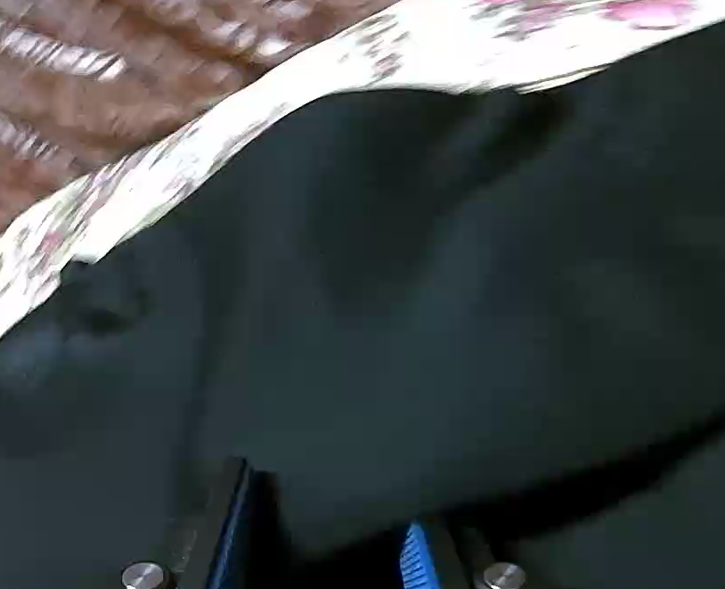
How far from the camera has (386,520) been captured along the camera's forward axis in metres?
0.106

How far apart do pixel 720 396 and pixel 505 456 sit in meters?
0.050

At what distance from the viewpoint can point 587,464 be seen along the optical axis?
3.98 inches

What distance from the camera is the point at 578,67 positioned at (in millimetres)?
249

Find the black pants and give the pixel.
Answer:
[513,273]

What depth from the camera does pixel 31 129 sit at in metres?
0.665

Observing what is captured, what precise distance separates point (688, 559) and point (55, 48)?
28.19 inches

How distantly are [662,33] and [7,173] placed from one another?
33.42 inches

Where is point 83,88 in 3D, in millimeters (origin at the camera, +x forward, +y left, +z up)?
(584, 341, 261)

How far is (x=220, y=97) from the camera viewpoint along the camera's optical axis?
62.6 cm

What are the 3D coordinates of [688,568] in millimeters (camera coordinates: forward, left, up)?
(86, -67, -54)

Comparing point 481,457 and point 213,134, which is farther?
point 213,134

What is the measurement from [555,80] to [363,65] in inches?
7.46

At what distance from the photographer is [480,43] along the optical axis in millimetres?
324

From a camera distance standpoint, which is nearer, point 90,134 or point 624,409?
point 624,409

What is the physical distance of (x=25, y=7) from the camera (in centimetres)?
49.4

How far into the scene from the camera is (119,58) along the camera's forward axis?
563mm

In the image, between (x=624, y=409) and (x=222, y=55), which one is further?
(x=222, y=55)
